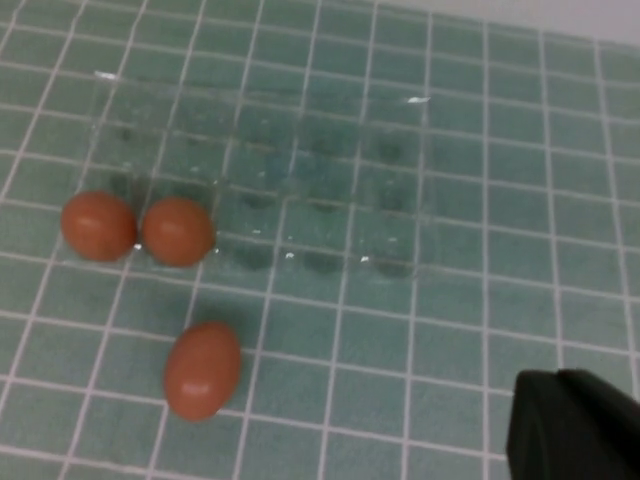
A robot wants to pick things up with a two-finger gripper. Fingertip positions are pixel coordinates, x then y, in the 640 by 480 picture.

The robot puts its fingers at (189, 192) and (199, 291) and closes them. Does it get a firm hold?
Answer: Yes

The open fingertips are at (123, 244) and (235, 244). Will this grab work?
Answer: No

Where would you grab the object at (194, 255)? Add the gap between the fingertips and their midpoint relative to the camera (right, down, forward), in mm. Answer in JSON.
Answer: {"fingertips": [[180, 293], [182, 193]], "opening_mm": 69, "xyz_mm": [-85, -8, 376]}

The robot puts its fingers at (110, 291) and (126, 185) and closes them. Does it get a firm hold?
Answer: Yes

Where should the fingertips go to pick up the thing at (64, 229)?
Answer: [[87, 294], [122, 183]]

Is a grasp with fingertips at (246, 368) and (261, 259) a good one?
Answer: No

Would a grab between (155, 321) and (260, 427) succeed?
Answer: Yes

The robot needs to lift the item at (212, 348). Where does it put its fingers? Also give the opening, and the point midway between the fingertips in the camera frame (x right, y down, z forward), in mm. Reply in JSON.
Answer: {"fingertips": [[150, 376], [259, 374]], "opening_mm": 63, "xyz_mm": [-66, 71, 355]}

